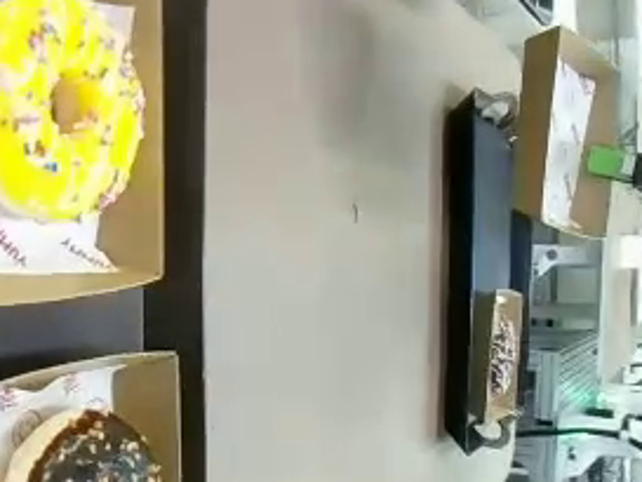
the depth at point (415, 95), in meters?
0.782m
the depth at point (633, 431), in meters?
2.603m
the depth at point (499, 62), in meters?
1.058m
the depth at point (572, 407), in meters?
2.598m
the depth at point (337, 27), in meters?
0.636m
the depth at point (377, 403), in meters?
0.702m
